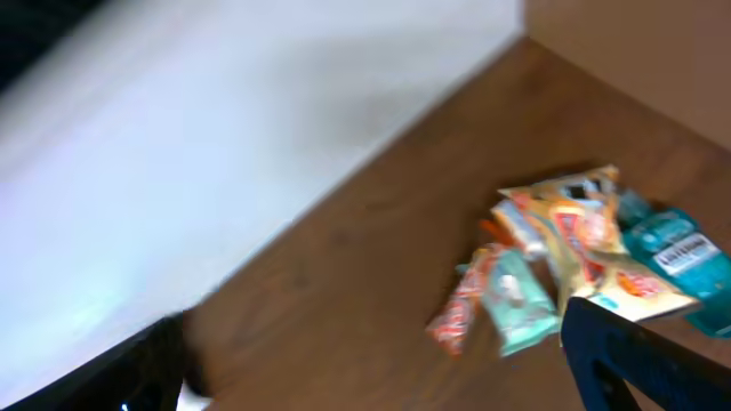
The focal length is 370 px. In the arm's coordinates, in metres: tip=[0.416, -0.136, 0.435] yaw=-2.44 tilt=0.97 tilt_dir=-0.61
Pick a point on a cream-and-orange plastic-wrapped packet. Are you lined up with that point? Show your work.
Cream-and-orange plastic-wrapped packet: at (567, 204)
Going straight down, the gripper lands at: (488, 388)
Offset right in the image ≈ 0.128 m
Offset up in the image ≈ 0.201 m
Image right, in the arm's axes = (cos(yaw), sin(yaw)) = (cos(-2.44), sin(-2.44)) = (-0.764, -0.645)
Image up, in the arm's axes = (-sin(yaw), cos(yaw)) = (0.645, -0.764)
Move = offset right × image right + offset up × image up = 0.128 × (-0.764, -0.645) + 0.201 × (0.645, -0.764) = (0.032, -0.236) m
New position = tip + move = (0.416, -0.136) + (0.032, -0.236) = (0.448, -0.372) m
Distance to move = √(0.032² + (-0.236)²) = 0.238 m
Lined up (within 0.02 m)? 0.238 ≥ 0.02, so no
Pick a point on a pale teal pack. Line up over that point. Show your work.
Pale teal pack: at (516, 301)
Going straight down, the gripper lands at: (488, 388)
Offset right in the image ≈ 0.050 m
Offset up in the image ≈ 0.095 m
Image right, in the arm's axes = (cos(yaw), sin(yaw)) = (cos(-2.44), sin(-2.44)) = (-0.764, -0.645)
Image up, in the arm's axes = (-sin(yaw), cos(yaw)) = (0.645, -0.764)
Move = offset right × image right + offset up × image up = 0.050 × (-0.764, -0.645) + 0.095 × (0.645, -0.764) = (0.023, -0.105) m
New position = tip + move = (0.416, -0.136) + (0.023, -0.105) = (0.439, -0.241) m
Distance to move = √(0.023² + (-0.105)²) = 0.107 m
Lined up before the move (within 0.02 m)? 0.107 ≥ 0.02, so no
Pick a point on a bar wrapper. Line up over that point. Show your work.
Bar wrapper: at (450, 325)
Going straight down, the gripper lands at: (488, 388)
Offset right in the image ≈ -0.038 m
Offset up in the image ≈ 0.076 m
Image right, in the arm's axes = (cos(yaw), sin(yaw)) = (cos(-2.44), sin(-2.44)) = (-0.764, -0.645)
Image up, in the arm's axes = (-sin(yaw), cos(yaw)) = (0.645, -0.764)
Move = offset right × image right + offset up × image up = -0.038 × (-0.764, -0.645) + 0.076 × (0.645, -0.764) = (0.078, -0.034) m
New position = tip + move = (0.416, -0.136) + (0.078, -0.034) = (0.494, -0.170) m
Distance to move = √(0.078² + (-0.034)²) = 0.085 m
Lined up before the move (within 0.02 m)? 0.085 ≥ 0.02, so no
